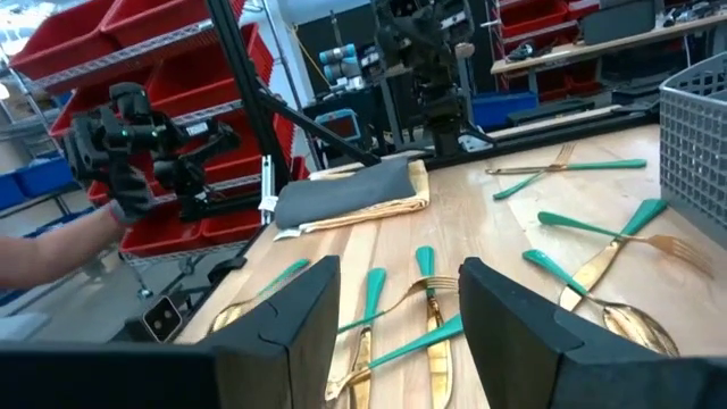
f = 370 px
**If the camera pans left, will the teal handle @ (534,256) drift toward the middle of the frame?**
No

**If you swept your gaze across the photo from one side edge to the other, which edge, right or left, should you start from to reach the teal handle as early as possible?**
Right

